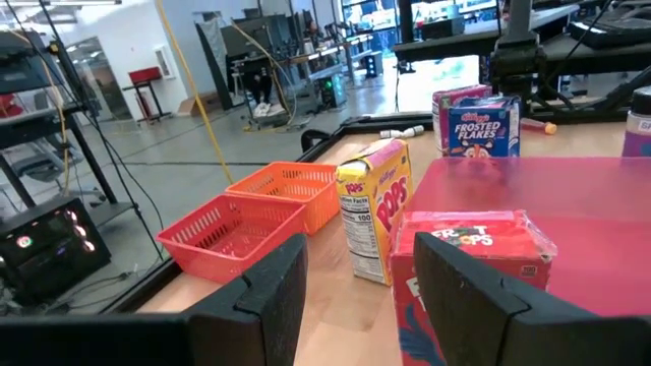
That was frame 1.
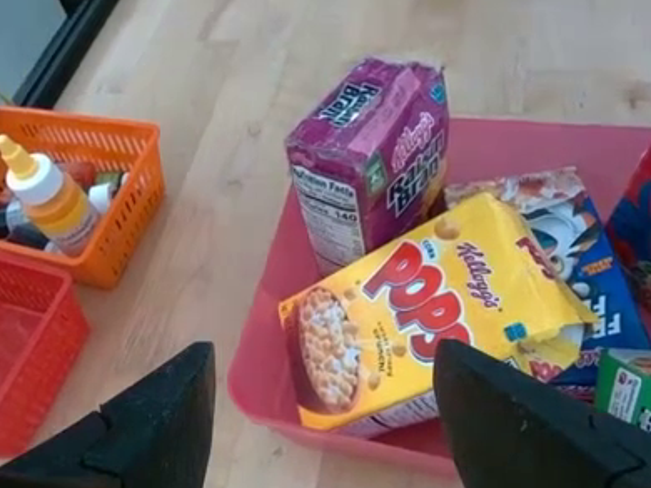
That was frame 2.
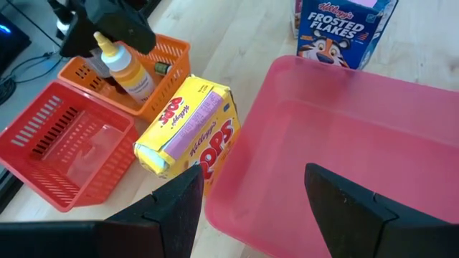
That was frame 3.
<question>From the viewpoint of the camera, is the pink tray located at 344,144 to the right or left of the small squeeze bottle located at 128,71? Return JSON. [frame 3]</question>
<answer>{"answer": "right"}</answer>
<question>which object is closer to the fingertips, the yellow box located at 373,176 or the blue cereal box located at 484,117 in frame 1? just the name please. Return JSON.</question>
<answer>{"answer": "yellow box"}</answer>
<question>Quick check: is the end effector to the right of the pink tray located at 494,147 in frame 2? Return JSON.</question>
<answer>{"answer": false}</answer>
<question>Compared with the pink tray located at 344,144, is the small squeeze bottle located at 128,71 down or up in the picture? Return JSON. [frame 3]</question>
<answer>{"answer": "up"}</answer>
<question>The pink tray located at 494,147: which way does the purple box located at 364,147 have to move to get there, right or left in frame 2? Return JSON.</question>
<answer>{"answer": "right"}</answer>
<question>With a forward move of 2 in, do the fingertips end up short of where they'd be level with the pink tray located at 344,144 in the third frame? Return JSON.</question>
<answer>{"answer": true}</answer>
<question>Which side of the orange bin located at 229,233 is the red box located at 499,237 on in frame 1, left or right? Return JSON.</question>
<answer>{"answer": "right"}</answer>
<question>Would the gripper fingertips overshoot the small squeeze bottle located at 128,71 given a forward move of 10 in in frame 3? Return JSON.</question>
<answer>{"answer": true}</answer>
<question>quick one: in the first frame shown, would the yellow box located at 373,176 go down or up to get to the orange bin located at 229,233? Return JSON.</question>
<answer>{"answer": "down"}</answer>
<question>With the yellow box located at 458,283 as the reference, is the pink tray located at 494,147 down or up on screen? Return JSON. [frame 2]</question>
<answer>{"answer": "up"}</answer>
